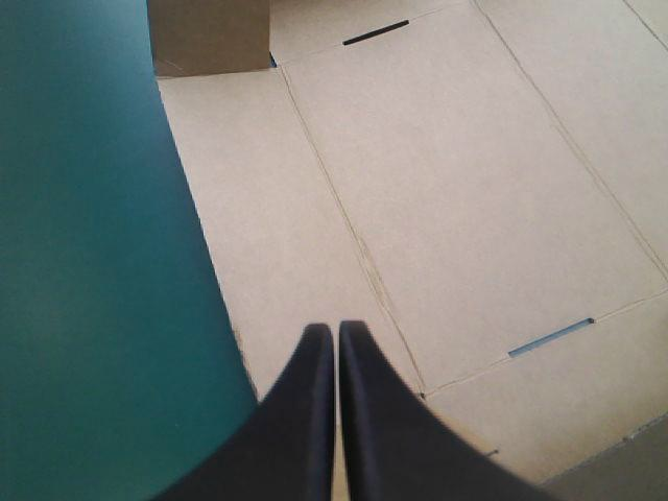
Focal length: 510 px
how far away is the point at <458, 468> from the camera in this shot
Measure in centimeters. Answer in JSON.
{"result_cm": 6.4}
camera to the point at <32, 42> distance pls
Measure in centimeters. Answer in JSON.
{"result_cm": 46.0}
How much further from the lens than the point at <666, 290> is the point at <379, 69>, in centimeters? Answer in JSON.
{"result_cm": 8.6}
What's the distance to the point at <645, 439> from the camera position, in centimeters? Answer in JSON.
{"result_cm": 29.4}
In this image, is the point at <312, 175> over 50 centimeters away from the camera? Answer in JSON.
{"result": false}
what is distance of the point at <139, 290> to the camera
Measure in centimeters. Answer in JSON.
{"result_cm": 35.8}
